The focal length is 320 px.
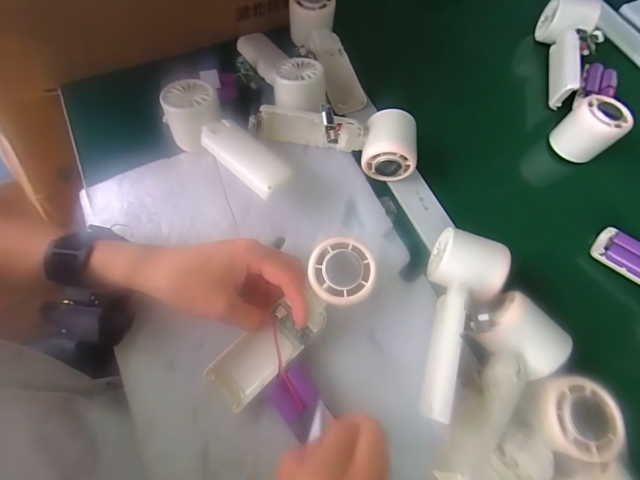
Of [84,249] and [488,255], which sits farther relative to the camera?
[488,255]

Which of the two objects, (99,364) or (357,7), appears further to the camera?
(357,7)

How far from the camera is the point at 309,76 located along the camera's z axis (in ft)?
1.088

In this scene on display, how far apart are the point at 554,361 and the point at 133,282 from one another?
335mm

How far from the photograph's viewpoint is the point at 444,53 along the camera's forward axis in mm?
1210

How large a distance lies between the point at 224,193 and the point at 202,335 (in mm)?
142

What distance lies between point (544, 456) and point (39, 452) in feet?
1.195

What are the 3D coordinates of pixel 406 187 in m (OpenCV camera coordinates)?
(0.098, -0.059, 0.365)

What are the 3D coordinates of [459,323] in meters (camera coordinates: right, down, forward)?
(0.111, 0.067, 0.258)

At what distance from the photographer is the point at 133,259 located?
24.7 centimetres

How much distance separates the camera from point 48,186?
0.555 meters

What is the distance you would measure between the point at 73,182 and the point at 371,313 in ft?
1.861

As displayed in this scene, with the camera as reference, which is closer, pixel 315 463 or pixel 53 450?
pixel 315 463

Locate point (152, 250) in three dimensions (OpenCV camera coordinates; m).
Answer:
(-0.132, 0.009, 0.254)

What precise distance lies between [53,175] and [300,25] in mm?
476

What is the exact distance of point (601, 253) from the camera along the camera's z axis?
340 millimetres

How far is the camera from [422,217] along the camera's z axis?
0.352 m

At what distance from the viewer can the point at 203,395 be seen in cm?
27.3

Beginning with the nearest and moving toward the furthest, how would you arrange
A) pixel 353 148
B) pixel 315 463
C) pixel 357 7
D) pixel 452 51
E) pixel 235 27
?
pixel 315 463, pixel 353 148, pixel 235 27, pixel 357 7, pixel 452 51

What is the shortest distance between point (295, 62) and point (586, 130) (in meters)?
0.335

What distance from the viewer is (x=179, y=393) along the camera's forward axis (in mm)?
270

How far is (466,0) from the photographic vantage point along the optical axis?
1006mm

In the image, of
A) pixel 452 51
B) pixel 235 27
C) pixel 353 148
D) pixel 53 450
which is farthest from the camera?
pixel 452 51
